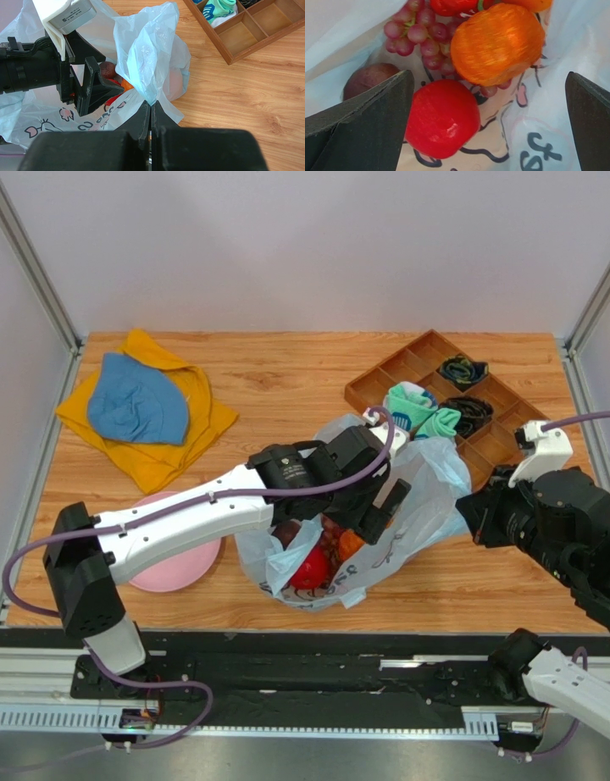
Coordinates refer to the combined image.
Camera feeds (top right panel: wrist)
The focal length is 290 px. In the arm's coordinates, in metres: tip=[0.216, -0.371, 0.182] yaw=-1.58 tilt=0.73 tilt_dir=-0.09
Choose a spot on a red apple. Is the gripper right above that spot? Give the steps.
Red apple: pixel (442, 117)
Where the gripper would land: (482, 51)
Error right in the picture ~ -0.034 m
Error up in the picture ~ -0.064 m
Picture right, in the arm's axes = (cos(yaw), sin(yaw)) = (cos(-1.58), sin(-1.58)) = (-0.009, -1.000)
Picture up, in the arm's axes = (-sin(yaw), cos(yaw)) = (1.000, -0.009)
Move = error right * picture right + error up * picture up = -0.034 * (-0.009, -1.000) + (-0.064) * (1.000, -0.009) = (-0.064, 0.035) m
New position = tip + move = (0.216, -0.371) + (-0.064, 0.035) = (0.152, -0.336) m
Distance to move = sqrt((-0.064)**2 + 0.035**2) = 0.073 m
Lined up (within 0.02 m)? 0.073 >= 0.02, so no
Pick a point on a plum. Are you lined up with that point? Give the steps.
Plum: pixel (369, 79)
Where the gripper would land: (482, 51)
Error right in the picture ~ -0.104 m
Error up in the picture ~ -0.033 m
Picture right, in the arm's axes = (cos(yaw), sin(yaw)) = (cos(-1.58), sin(-1.58)) = (-0.009, -1.000)
Picture up, in the arm's axes = (-sin(yaw), cos(yaw)) = (1.000, -0.009)
Move = error right * picture right + error up * picture up = -0.104 * (-0.009, -1.000) + (-0.033) * (1.000, -0.009) = (-0.032, 0.104) m
New position = tip + move = (0.216, -0.371) + (-0.032, 0.104) = (0.184, -0.267) m
Distance to move = sqrt((-0.032)**2 + 0.104**2) = 0.109 m
Lined up (within 0.02 m)? 0.109 >= 0.02, so no
